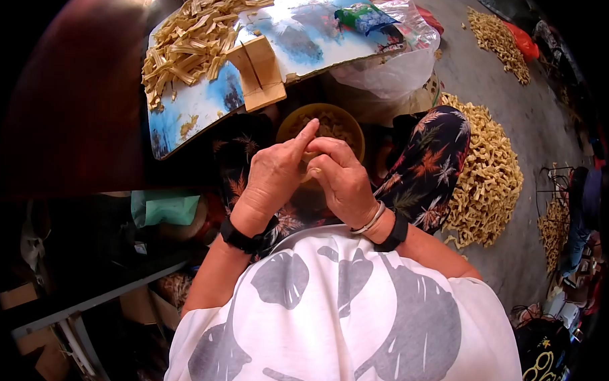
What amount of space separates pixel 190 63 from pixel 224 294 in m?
0.460

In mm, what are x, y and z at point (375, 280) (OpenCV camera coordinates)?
(77, 94, 197)

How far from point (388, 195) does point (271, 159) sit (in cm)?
26.3

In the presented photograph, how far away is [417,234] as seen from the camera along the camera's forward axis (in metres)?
0.275

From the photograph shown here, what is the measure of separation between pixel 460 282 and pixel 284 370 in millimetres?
255

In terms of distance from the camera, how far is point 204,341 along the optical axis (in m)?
0.169

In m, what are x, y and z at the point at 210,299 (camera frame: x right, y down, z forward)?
(-0.138, 0.157, 0.249)

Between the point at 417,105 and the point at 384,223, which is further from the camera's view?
the point at 417,105

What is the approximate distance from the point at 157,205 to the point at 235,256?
1.559 feet

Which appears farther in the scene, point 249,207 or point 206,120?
point 206,120

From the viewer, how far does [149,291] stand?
0.517 m

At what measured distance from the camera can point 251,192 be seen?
10.83 inches

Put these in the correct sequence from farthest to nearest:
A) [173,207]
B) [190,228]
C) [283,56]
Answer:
1. [190,228]
2. [173,207]
3. [283,56]

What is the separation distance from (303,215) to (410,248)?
10.05 inches

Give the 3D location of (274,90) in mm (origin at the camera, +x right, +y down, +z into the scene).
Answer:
(-49, -171, 320)

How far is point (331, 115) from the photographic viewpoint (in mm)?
588

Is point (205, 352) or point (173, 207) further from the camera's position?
point (173, 207)

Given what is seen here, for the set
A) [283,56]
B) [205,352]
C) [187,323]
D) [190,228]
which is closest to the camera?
[205,352]

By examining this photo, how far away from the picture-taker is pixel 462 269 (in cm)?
23.6

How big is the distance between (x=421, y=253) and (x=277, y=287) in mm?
212

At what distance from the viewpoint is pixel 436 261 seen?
0.249 m

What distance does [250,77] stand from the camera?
0.327m

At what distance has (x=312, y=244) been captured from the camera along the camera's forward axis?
0.275 m
